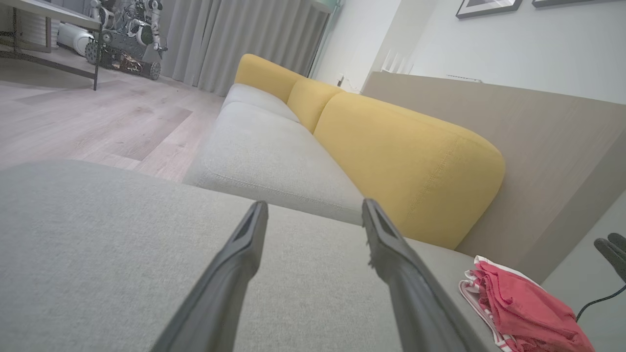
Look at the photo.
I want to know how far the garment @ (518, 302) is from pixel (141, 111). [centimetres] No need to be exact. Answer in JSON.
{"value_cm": 217}
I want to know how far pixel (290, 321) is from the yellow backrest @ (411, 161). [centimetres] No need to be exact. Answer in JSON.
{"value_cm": 65}
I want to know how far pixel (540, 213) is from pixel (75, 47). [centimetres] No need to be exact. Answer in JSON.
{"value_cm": 388}
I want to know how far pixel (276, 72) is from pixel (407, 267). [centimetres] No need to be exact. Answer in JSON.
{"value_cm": 295}
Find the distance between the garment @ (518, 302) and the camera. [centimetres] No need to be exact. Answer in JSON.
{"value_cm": 35}
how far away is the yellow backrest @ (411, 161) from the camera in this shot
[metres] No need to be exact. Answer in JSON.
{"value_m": 0.76}
